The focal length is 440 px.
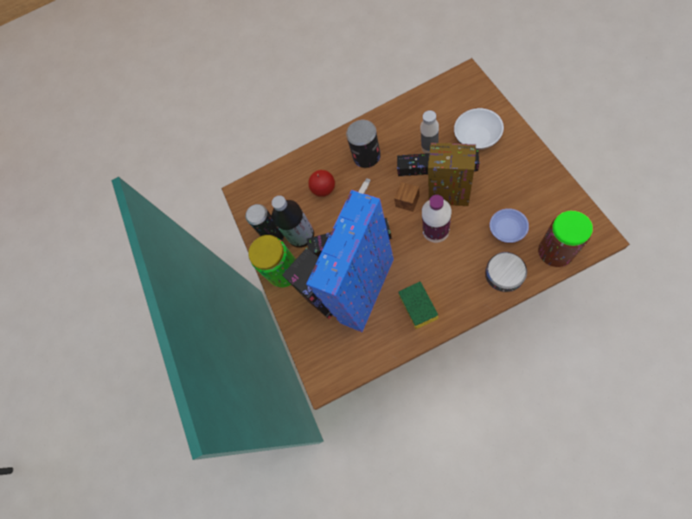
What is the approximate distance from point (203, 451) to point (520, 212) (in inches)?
32.58

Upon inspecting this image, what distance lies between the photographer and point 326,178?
3.626 feet

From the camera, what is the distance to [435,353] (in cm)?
170.2

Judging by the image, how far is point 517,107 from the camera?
2019 mm

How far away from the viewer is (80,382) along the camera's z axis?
1.928m

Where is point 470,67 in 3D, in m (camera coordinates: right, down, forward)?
(0.343, -0.529, 1.218)

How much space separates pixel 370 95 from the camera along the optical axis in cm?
219.4

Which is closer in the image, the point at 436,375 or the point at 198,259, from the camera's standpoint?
the point at 198,259

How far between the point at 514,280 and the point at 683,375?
104.4 centimetres

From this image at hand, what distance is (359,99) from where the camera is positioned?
219.9cm

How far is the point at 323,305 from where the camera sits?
95.3 cm

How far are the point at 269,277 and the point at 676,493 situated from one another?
4.840ft

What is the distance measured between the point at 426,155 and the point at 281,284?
0.479 m

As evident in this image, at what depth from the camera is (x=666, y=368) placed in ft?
5.065

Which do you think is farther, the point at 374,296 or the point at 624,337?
the point at 624,337

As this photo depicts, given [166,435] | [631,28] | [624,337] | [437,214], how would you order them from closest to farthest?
[437,214], [624,337], [166,435], [631,28]

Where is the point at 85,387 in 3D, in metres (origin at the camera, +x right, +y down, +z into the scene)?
(-1.128, 0.552, 1.917)
